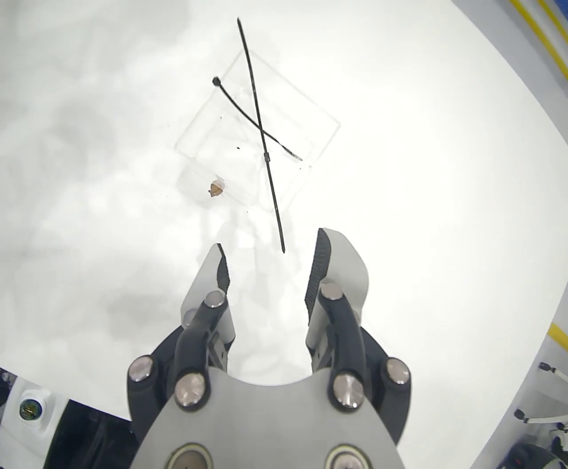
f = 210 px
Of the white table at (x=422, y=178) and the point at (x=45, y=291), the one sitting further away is the white table at (x=422, y=178).
